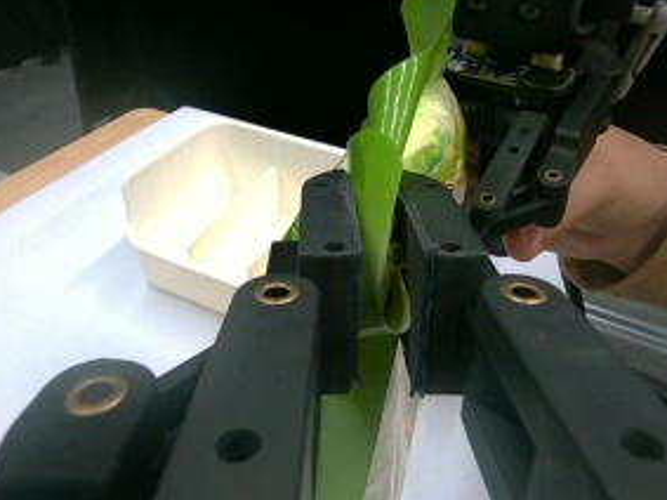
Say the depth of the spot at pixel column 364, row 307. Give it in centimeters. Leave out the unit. 9.4
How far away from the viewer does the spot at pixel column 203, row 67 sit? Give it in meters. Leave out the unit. 1.242
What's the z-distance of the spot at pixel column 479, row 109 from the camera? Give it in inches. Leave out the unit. 7.4
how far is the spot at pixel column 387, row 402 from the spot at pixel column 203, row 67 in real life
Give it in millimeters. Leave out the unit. 1281
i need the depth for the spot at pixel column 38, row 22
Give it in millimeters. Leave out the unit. 2161
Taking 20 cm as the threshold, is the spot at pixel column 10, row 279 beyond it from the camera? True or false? true
